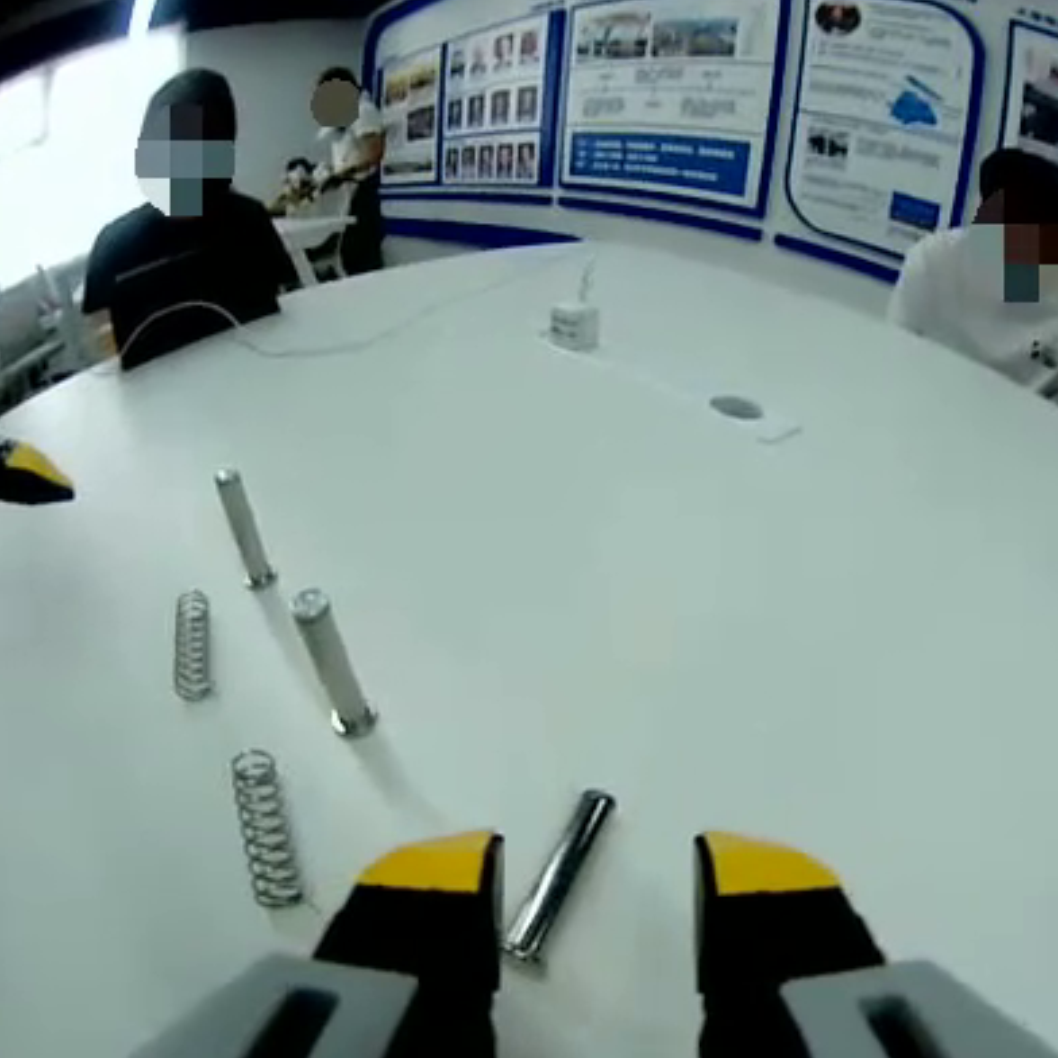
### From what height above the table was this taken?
0.166 meters

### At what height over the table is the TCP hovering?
0.038 meters

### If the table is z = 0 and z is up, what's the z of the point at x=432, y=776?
0.000 meters

